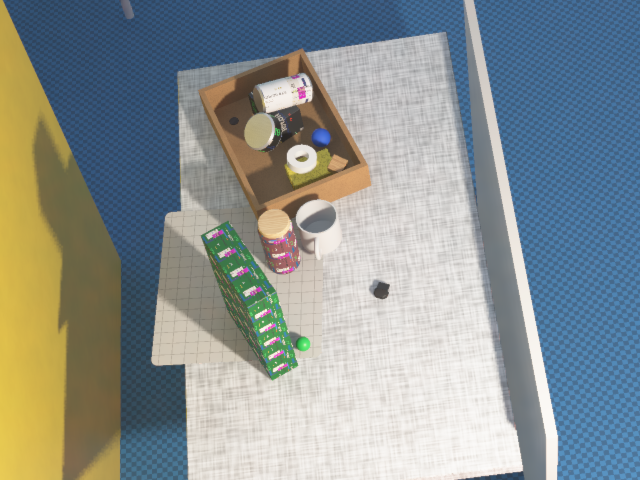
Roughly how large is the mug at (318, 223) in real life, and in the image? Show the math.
Actual size ≈ 11.7 cm
Edges: (312, 200), (326, 253)
Apparent size = √((326 - 312)² + (253 - 200)²) = 55 px
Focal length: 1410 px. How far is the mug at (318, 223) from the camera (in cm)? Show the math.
Depth = focal length · actual size / apparent size = 1410 · 11.7 / 55 = 299.9 cm
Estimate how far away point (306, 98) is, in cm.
313.9
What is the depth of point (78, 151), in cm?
425.3
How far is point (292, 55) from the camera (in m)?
3.230
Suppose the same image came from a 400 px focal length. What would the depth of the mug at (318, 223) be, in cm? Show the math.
Depth = focal length · actual size / apparent size = 400 · 11.7 / 55 = 85.1 cm
